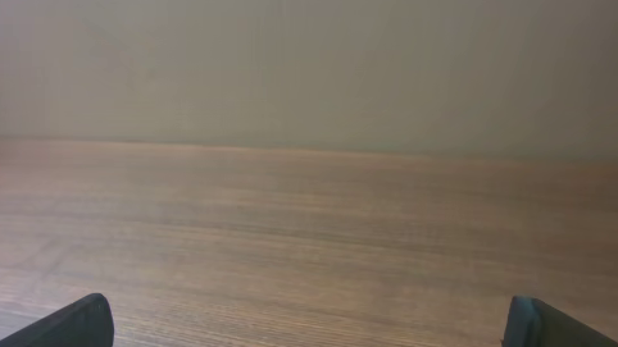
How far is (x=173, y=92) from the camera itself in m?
0.686

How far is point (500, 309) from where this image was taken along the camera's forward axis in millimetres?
337

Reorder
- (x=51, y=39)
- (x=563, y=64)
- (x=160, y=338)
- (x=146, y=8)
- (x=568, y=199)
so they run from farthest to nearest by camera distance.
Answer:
(x=51, y=39) → (x=146, y=8) → (x=563, y=64) → (x=568, y=199) → (x=160, y=338)

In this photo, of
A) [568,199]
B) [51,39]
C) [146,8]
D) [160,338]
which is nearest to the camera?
[160,338]

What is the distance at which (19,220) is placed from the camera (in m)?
0.518

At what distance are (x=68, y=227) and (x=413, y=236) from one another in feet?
1.312

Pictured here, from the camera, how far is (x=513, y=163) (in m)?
0.568

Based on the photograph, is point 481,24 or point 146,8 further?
point 146,8

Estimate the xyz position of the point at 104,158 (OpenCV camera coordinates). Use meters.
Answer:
(-0.336, -0.026, 0.686)

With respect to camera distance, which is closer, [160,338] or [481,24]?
[160,338]

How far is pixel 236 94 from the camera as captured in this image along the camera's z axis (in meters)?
0.658

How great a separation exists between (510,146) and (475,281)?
293 millimetres

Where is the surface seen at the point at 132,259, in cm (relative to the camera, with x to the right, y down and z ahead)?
(-18.1, 8.8, 43.1)

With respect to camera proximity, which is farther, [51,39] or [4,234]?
[51,39]

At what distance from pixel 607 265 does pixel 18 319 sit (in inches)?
20.69

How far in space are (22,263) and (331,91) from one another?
0.436 meters

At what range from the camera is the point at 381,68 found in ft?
1.917

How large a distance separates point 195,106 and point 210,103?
1.21 inches

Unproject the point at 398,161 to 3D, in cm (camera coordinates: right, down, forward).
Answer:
(12.9, -1.7, 59.7)

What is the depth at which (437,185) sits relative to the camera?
527 mm

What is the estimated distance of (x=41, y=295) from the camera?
15.36 inches

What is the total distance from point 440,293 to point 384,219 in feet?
0.405

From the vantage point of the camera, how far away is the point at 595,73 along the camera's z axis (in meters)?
0.518
